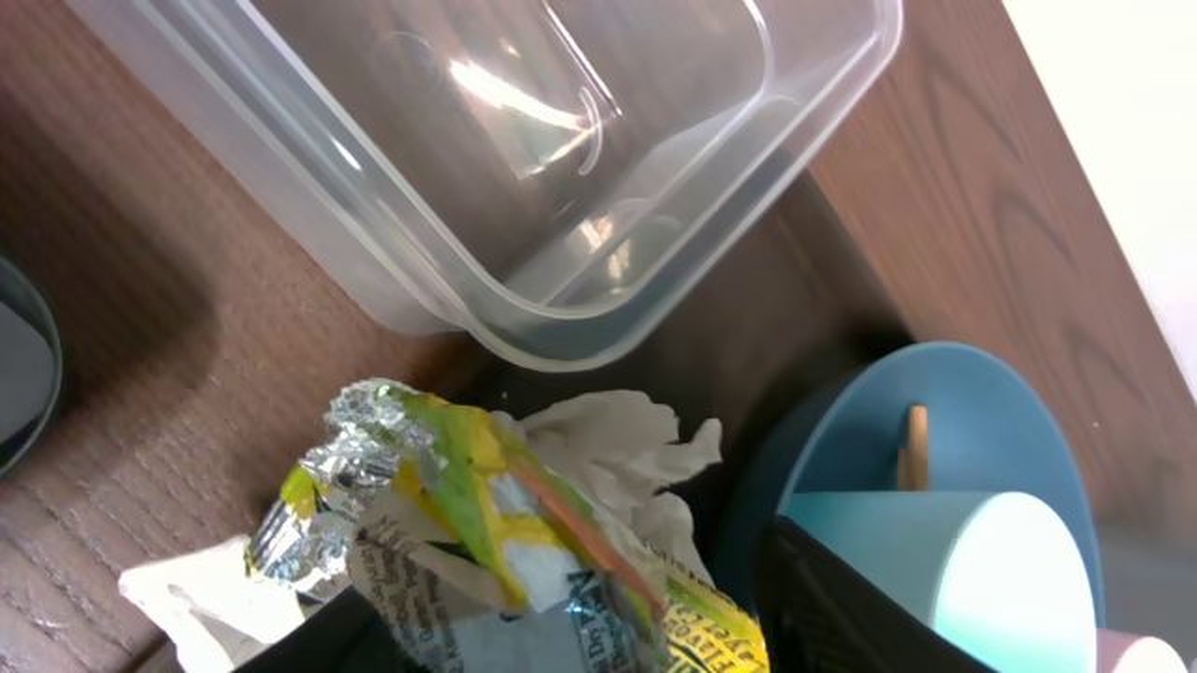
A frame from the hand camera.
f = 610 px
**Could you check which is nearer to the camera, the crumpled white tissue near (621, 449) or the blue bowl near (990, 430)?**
Of the crumpled white tissue near (621, 449) and the blue bowl near (990, 430), the camera is closer to the crumpled white tissue.

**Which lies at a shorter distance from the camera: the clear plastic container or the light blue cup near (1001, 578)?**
Out of the clear plastic container and the light blue cup near (1001, 578), closest to the camera is the light blue cup.

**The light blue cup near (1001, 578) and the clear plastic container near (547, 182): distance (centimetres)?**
The distance separating the light blue cup near (1001, 578) and the clear plastic container near (547, 182) is roughly 17.0 cm.

